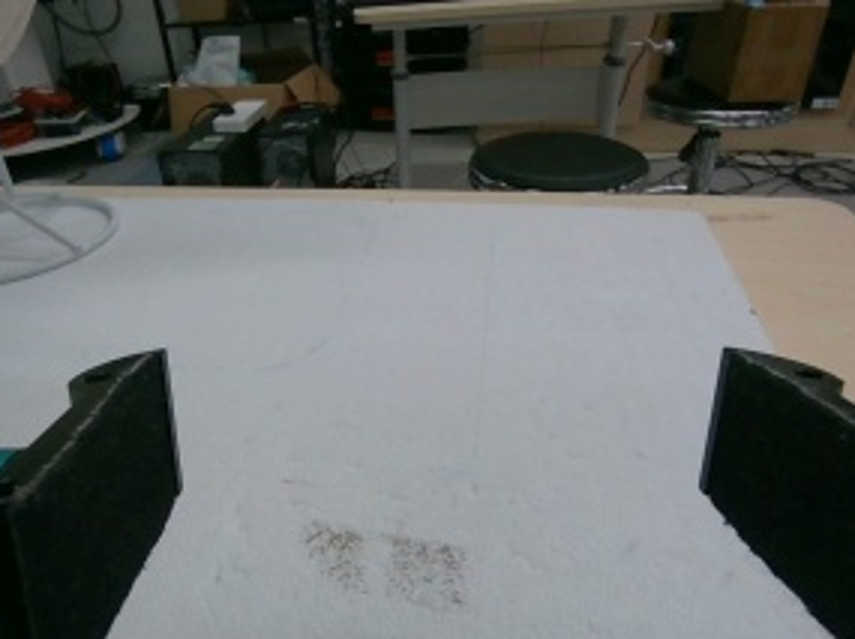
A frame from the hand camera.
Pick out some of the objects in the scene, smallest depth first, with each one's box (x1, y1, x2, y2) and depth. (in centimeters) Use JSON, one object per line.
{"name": "black round stool", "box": [468, 132, 648, 192], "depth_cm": 119.1}
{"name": "cardboard box", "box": [687, 0, 828, 102], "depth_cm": 129.5}
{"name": "black round stool", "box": [645, 78, 798, 195], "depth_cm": 144.4}
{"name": "white desk", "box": [354, 0, 723, 189], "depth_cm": 185.7}
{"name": "cardboard box", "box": [168, 48, 339, 132], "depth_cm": 269.4}

